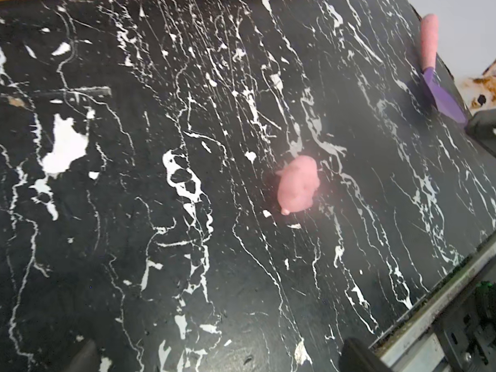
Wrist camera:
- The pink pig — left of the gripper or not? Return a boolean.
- False
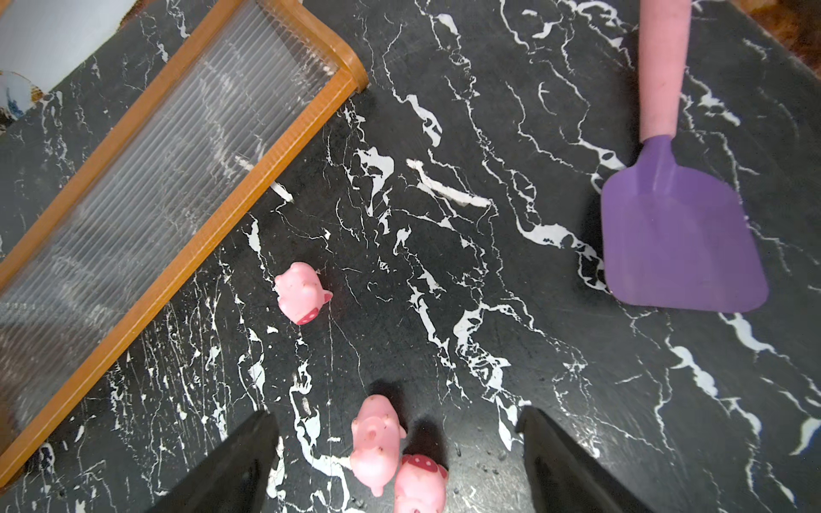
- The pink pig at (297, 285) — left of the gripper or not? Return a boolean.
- True
